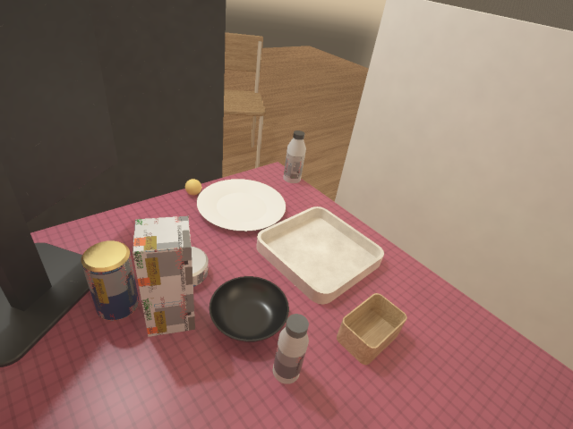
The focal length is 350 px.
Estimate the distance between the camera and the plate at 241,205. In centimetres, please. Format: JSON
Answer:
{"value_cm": 86.5}
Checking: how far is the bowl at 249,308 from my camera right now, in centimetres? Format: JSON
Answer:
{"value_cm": 62.2}
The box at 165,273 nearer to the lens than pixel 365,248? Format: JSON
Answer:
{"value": true}
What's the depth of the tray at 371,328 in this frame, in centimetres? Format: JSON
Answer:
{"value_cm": 62.3}
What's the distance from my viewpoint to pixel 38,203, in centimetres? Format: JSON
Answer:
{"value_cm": 56.0}
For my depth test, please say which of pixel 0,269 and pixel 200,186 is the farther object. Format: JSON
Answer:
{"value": "pixel 200,186"}
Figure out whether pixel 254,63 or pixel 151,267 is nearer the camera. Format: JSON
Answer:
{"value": "pixel 151,267"}
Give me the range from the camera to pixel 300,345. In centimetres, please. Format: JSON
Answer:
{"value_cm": 47.5}
